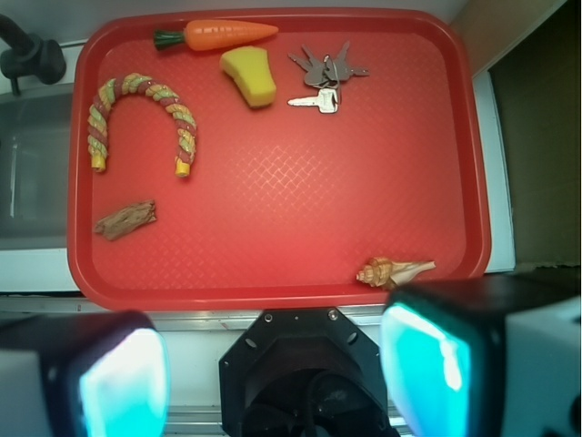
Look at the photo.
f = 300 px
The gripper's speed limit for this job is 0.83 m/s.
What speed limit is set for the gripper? 0.83 m/s
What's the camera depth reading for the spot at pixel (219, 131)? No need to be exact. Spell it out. twenty-nine centimetres
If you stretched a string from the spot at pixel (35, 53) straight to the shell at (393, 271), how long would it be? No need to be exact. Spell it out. forty centimetres
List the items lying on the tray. Carrot, yellow sponge-like block, keys, curved twisted rope, brown wrinkled piece, seashell
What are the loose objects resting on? A red tray
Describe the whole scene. A red tray with raised edges holds a few small objects, including a toy carrot, a bunch of keys and a seashell, with its middle left mostly clear. Part of a grey sink basin shows on the left, and dark gripper parts with glowing blue-green areas show at the bottom.
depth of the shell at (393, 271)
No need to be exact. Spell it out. twenty-seven centimetres
